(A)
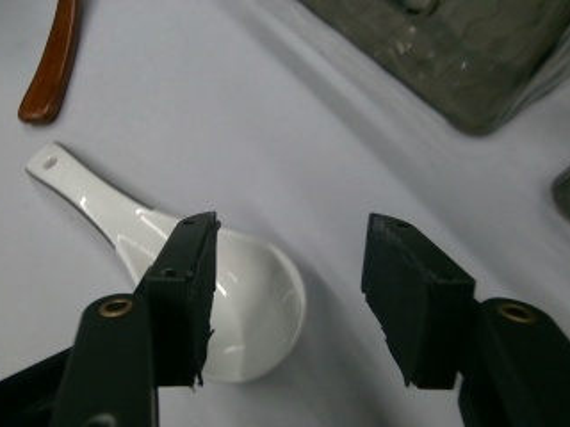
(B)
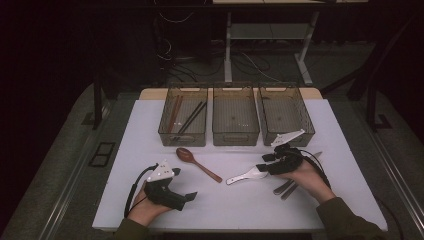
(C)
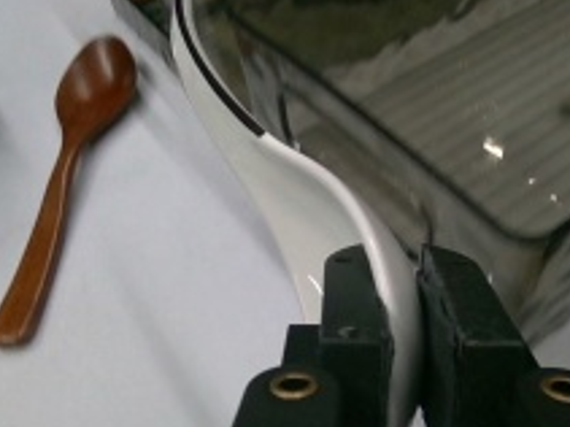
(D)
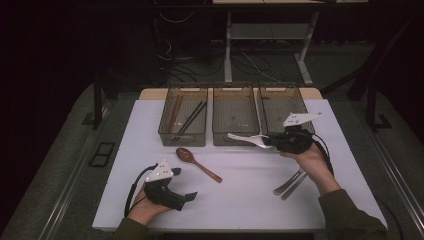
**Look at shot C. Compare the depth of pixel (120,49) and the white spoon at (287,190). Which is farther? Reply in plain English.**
Pixel (120,49) is further away.

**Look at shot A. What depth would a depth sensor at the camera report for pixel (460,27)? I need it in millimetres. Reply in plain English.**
Close to 120 millimeters.

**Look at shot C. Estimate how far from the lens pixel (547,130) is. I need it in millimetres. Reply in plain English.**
Pixel (547,130) sits about 263 millimeters away.

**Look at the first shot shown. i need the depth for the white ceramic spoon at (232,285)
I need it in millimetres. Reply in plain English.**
The camera is 104 millimeters from the white ceramic spoon at (232,285).

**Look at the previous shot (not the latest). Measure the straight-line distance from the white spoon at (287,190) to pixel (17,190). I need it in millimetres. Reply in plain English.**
Looks like 213 millimeters.

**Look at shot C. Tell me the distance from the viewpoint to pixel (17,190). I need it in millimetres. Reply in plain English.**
I'd say 291 millimeters.

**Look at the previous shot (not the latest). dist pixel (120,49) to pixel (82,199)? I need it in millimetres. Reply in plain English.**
I get 92 millimeters.

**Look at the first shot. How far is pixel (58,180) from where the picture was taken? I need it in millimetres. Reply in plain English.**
Depth: 150 millimeters.

